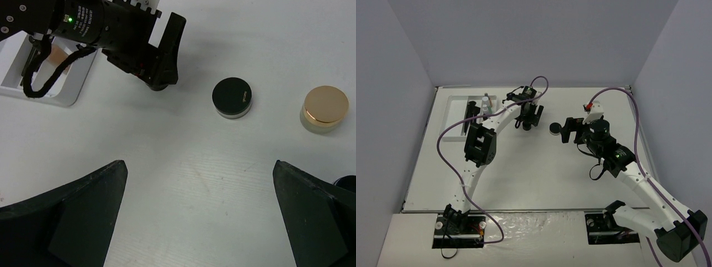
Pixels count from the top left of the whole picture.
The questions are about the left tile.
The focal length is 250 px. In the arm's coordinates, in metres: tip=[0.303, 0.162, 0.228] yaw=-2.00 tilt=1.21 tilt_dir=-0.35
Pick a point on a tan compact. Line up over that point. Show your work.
Tan compact: pixel (325, 106)
Going straight down, the gripper lands at: (233, 197)
Offset right in the image ≈ 0.130 m
Offset up in the image ≈ 0.110 m
Image right, in the arm's axes = (cos(yaw), sin(yaw)) = (cos(-2.00), sin(-2.00)) = (-0.416, -0.909)
Image up, in the arm's axes = (-sin(yaw), cos(yaw)) = (0.909, -0.416)
Move = offset right × image right + offset up × image up = 0.130 × (-0.416, -0.909) + 0.110 × (0.909, -0.416) = (0.046, -0.164) m
Target = tip + move = (0.303, 0.162) + (0.046, -0.164) = (0.349, -0.002) m
Distance to move = √(0.046² + (-0.164)²) = 0.170 m
Lined up before the move (within 0.02 m)? 0.170 ≥ 0.02, so no
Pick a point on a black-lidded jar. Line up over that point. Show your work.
Black-lidded jar: pixel (233, 96)
Going straight down, the gripper lands at: (233, 197)
Offset right in the image ≈ 0.008 m
Offset up in the image ≈ 0.148 m
Image right, in the arm's axes = (cos(yaw), sin(yaw)) = (cos(-2.00), sin(-2.00)) = (-0.416, -0.909)
Image up, in the arm's axes = (-sin(yaw), cos(yaw)) = (0.909, -0.416)
Move = offset right × image right + offset up × image up = 0.008 × (-0.416, -0.909) + 0.148 × (0.909, -0.416) = (0.131, -0.069) m
Target = tip + move = (0.303, 0.162) + (0.131, -0.069) = (0.434, 0.093) m
Distance to move = √(0.131² + (-0.069)²) = 0.148 m
Lined up before the move (within 0.02 m)? 0.148 ≥ 0.02, so no
